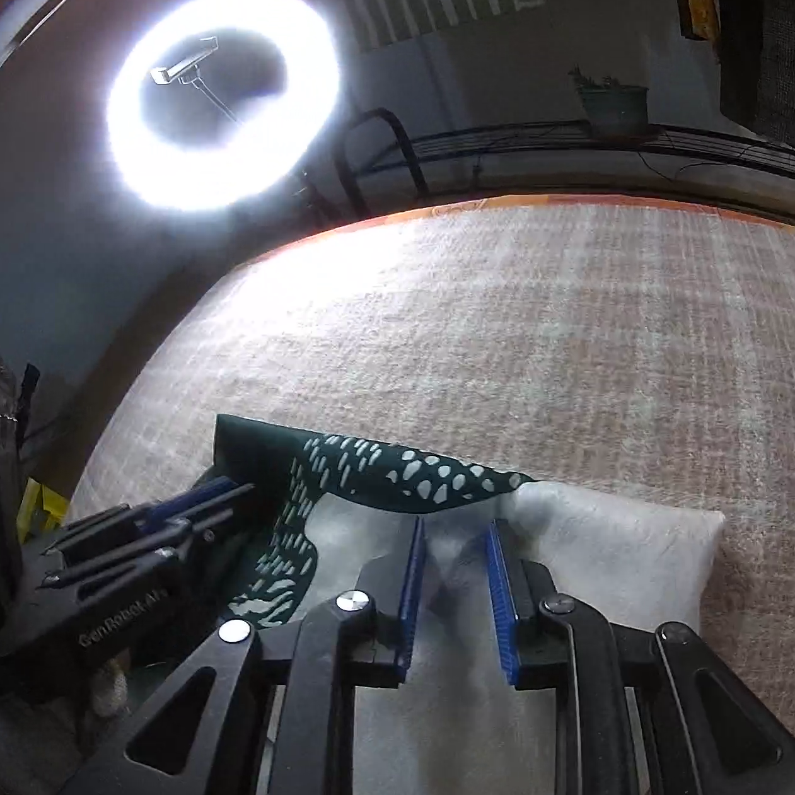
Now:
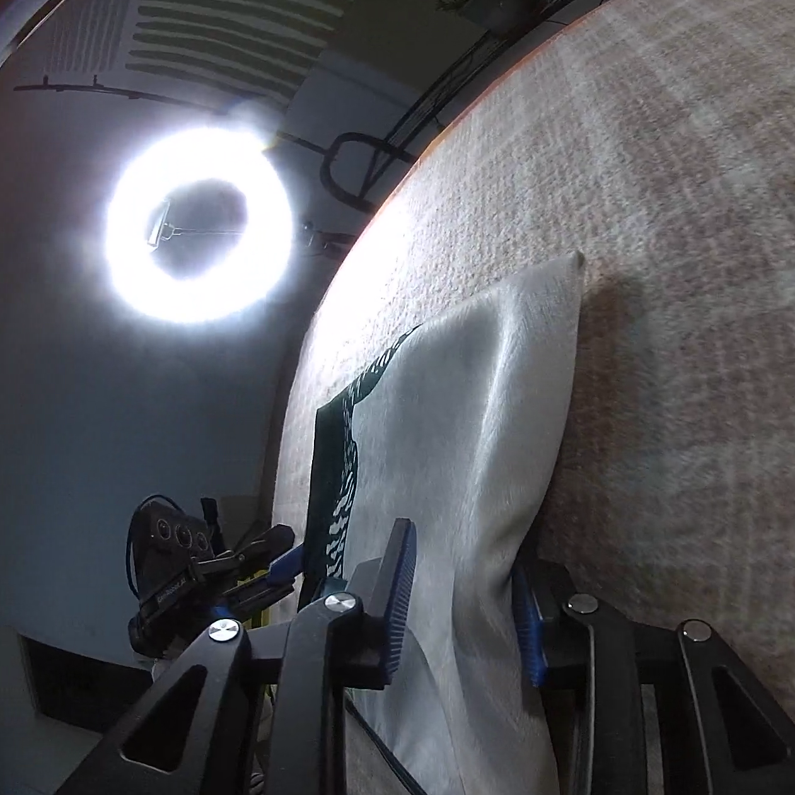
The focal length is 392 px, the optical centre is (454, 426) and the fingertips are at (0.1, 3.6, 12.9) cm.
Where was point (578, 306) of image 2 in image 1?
[705, 576]
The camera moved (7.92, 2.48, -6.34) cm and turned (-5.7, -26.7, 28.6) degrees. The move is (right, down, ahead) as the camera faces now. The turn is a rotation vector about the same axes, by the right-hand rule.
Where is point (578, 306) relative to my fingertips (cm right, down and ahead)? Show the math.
Match in image 1: (705, 576)
Lens distortion: too large to triangulate
Depth: about 11.2 cm
Right of the camera: about 3.8 cm
Down from the camera: about -3.7 cm
From the fingertips = (right, down, depth) - fingertips = (3.8, -3.7, 11.2) - (0.1, 3.6, 12.9) = (3.7, -7.3, -1.7) cm
Between the fingers? no
